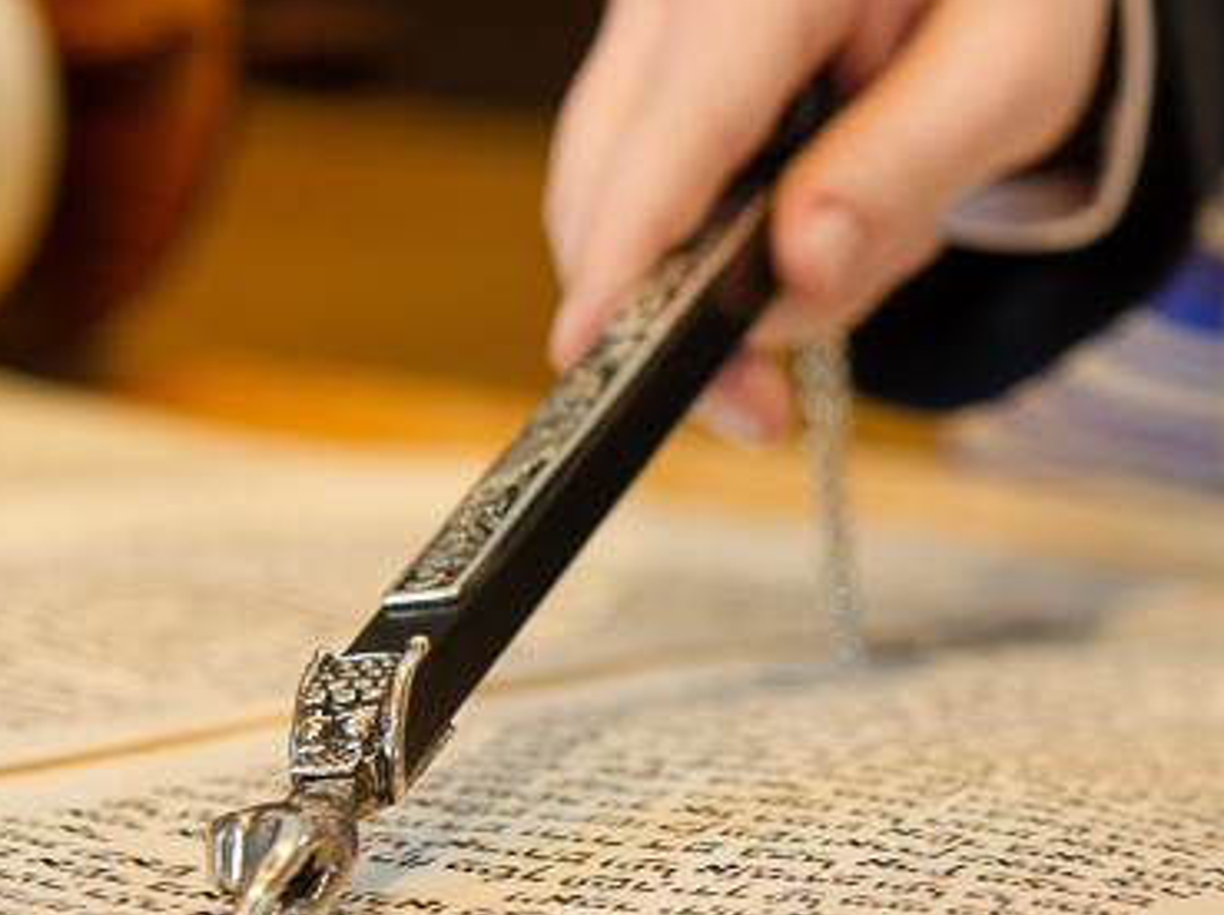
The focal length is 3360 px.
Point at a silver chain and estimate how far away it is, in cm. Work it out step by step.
Pixel: (830, 485)
Opposite edges: (817, 339), (847, 664)
Apparent span = √((847 − 817)² + (664 − 339)²) = 326 px
Actual span ≈ 5.4 cm
Depth = focal length × actual span / apparent span = 3360 × 5.4 / 326 = 55.7 cm
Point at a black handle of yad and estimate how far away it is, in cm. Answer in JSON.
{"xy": [502, 558], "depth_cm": 41.1}
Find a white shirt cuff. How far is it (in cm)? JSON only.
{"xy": [1132, 87], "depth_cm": 58.6}
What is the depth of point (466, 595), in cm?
40.3
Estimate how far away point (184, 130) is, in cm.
80.6
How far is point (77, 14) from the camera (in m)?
0.83
